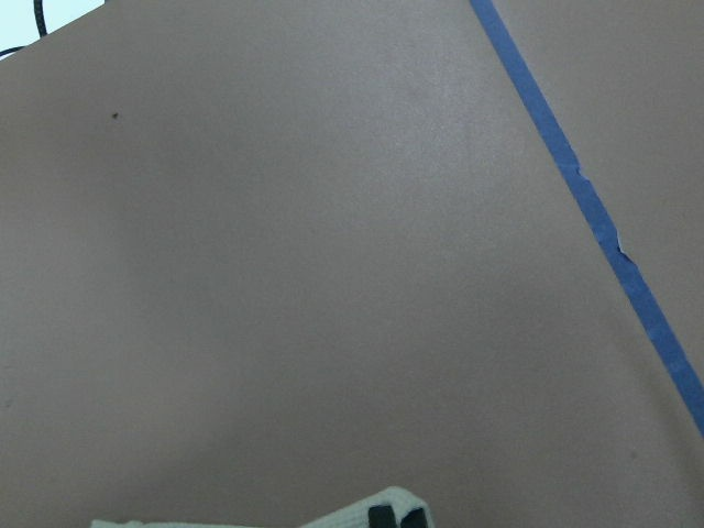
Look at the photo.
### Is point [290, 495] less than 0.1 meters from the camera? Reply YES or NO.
NO.

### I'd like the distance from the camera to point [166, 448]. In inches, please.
10.2 inches.

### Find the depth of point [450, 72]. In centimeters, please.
26.8 centimeters.

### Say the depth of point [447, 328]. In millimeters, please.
244 millimeters.

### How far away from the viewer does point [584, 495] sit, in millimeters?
219 millimeters.

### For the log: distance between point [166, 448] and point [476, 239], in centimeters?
18.9 centimeters.

